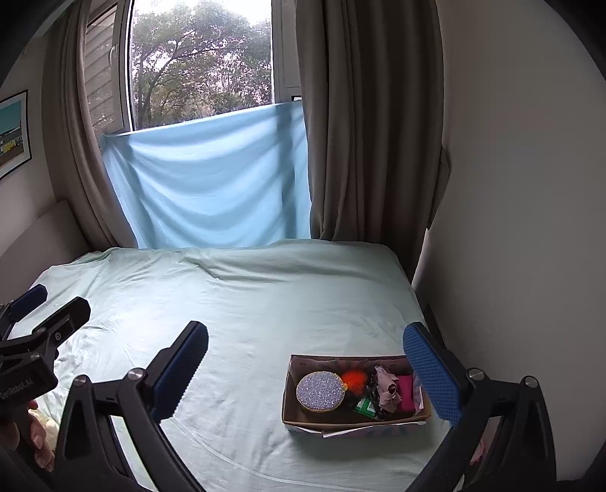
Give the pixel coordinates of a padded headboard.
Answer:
(34, 235)

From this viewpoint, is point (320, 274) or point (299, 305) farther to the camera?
point (320, 274)

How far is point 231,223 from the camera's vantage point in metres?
1.191

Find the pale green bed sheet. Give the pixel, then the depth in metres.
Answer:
(235,303), 0.771 metres

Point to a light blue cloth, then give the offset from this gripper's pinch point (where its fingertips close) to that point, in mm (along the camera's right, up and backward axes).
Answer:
(212, 182), offset (-457, 411, -931)

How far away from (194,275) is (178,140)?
0.671 m

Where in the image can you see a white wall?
(511, 227)

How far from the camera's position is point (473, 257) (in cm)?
61.3

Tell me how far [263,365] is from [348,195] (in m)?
0.683

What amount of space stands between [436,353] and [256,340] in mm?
635

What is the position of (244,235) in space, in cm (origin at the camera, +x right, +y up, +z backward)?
(-32.2, 11.8, -123.3)

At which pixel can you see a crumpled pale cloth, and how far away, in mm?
(386, 388), 414 mm

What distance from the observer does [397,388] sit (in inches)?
17.20

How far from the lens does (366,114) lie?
0.703 m

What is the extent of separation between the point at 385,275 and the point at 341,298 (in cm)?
20.3

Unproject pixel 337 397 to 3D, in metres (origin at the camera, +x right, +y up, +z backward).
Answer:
(0.069, -0.292, -0.419)

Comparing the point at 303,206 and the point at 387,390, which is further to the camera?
the point at 303,206

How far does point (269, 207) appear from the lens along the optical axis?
1150 mm

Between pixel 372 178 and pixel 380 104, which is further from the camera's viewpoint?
pixel 372 178

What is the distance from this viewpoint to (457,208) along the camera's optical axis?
0.693 m

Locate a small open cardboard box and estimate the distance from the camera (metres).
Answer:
(290, 390), 0.459 metres

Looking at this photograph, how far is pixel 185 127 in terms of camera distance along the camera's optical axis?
88.9cm

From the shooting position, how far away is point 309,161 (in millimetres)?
836
